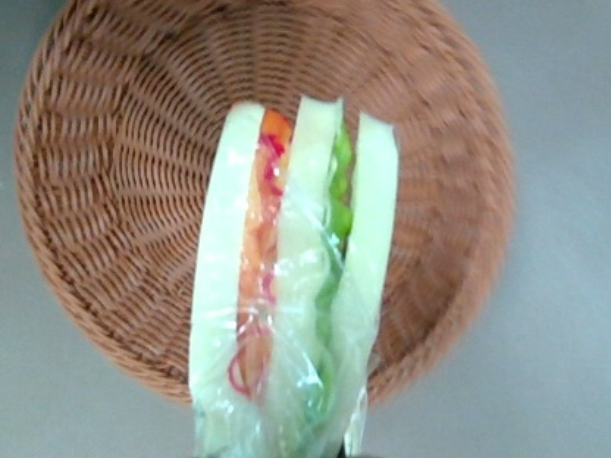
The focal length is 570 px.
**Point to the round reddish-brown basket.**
(107, 124)

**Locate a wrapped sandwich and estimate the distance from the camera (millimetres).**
(291, 284), 136 millimetres

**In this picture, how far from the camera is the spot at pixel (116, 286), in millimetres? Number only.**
388

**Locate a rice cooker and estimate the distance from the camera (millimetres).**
Not found.

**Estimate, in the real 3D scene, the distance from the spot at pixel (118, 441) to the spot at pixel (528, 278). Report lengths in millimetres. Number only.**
332

